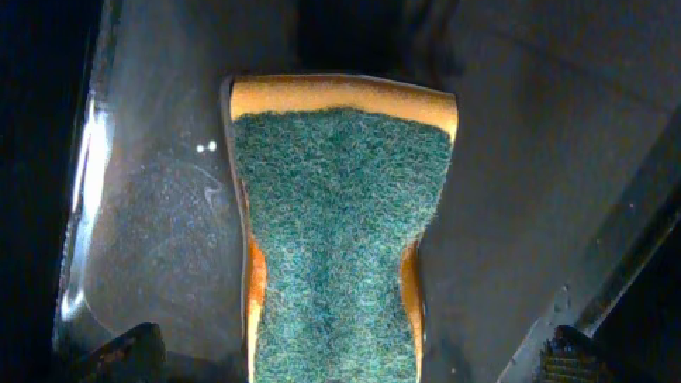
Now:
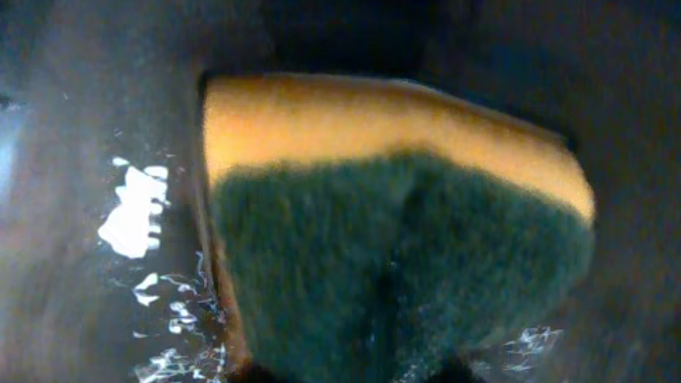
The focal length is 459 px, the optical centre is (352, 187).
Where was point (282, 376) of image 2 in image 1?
on the gripper
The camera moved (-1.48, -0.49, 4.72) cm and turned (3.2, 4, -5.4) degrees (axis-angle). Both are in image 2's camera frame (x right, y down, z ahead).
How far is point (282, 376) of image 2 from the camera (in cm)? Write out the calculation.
Same point in image 1: it moves with the camera, so can't triangulate
Depth by eye ≈ 7.8 cm
